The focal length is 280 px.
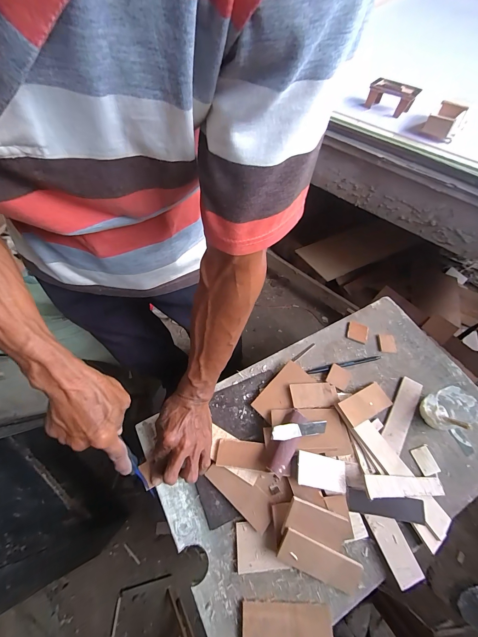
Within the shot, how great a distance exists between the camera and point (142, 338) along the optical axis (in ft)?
2.15

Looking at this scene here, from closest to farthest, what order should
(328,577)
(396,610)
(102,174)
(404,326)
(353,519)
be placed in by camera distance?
(102,174), (328,577), (353,519), (404,326), (396,610)

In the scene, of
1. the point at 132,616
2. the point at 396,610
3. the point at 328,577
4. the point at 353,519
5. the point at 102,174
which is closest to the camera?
the point at 102,174

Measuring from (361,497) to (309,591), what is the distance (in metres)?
0.14

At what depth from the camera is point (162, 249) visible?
396mm

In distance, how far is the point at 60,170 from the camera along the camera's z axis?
197mm

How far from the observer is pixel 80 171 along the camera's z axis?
20.1 centimetres

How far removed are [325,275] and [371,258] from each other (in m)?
0.19

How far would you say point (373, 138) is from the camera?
67.4 cm

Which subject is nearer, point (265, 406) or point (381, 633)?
point (265, 406)

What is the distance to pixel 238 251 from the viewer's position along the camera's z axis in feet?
0.83

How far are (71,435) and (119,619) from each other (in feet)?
2.56

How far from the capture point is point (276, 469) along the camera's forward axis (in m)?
0.39

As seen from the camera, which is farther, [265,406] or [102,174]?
[265,406]

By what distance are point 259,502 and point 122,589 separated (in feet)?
2.24

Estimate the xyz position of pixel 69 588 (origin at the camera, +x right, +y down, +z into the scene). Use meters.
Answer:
(-0.456, 0.725, 0.746)

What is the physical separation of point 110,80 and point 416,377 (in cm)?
59.7

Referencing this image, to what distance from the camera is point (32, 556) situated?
0.43 meters

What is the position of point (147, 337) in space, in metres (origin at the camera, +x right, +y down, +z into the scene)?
(-0.220, 0.045, 0.669)

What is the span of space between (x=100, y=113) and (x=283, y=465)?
429 mm

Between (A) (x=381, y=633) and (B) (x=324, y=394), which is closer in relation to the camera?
(B) (x=324, y=394)

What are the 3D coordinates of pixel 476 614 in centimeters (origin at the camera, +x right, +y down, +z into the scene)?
(63.1, 78.7, 73.7)

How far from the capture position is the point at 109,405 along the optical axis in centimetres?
31.8
